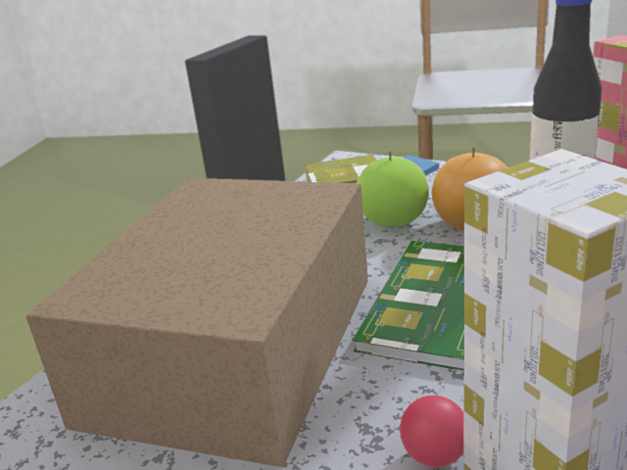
How much distance separates the camera from the ball at <433, 431>?
[A] 0.40 m [B] 0.85 m
[A]
How much distance separates the camera from the spot at pixel <427, 78>?
[A] 4.87 m [B] 21.11 m [C] 2.34 m [D] 10.14 m
[C]
How much distance separates the camera from the spot at pixel <85, 253>?
[A] 3.47 m [B] 4.95 m [C] 1.71 m [D] 2.43 m
[D]
How much distance separates the camera from the spot at pixel <570, 140>?
[A] 1.25 m [B] 0.62 m
[B]
How much distance separates the camera from the spot at pixel <380, 349>?
[A] 0.82 m [B] 1.30 m [C] 0.52 m [D] 0.33 m
[C]
How much distance separates the camera from the spot at pixel <109, 449>?
[A] 0.74 m [B] 0.46 m
[B]
Straight-line distance, the ball at <433, 431> to the spot at pixel <380, 349>?
[A] 0.04 m [B] 0.07 m [C] 0.02 m [D] 0.13 m
[D]
Can you tell me which is farther away, the spot at pixel <442, 390> or the spot at pixel <394, 203>?
[A] the spot at pixel <394, 203> [B] the spot at pixel <442, 390>
[A]
